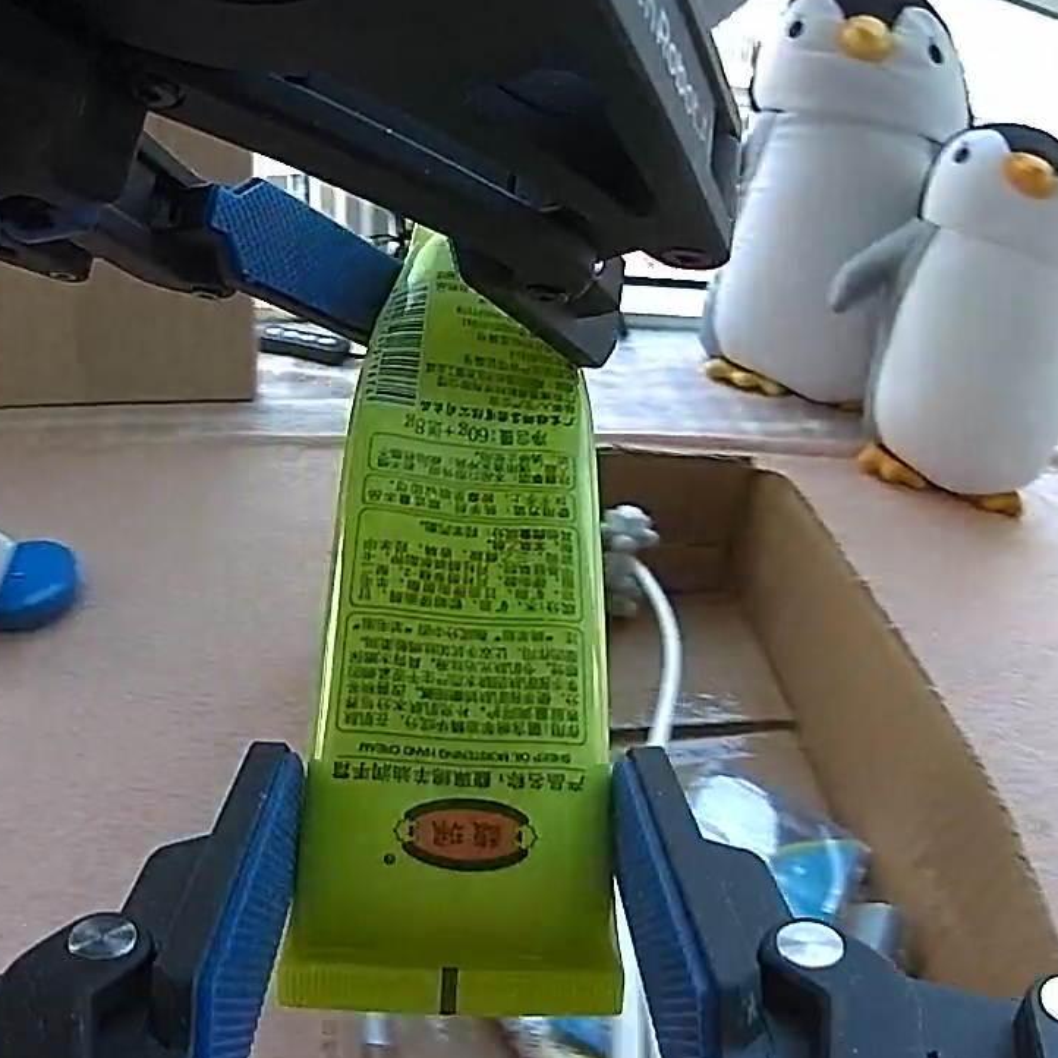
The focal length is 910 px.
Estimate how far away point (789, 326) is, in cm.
52.2
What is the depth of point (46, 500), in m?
0.419
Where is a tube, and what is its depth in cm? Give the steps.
Location: (465, 635)
Opposite edges: (326, 620), (607, 633)
Size in the image = sqrt((607 - 326)^2 + (633 - 620)^2) = 281 px
Real size: about 4.0 cm
Depth = focal length * real size / size in the image = 910 * 4.0 / 281 = 13.0 cm
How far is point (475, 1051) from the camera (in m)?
0.206
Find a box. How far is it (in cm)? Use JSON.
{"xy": [890, 635], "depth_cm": 25.9}
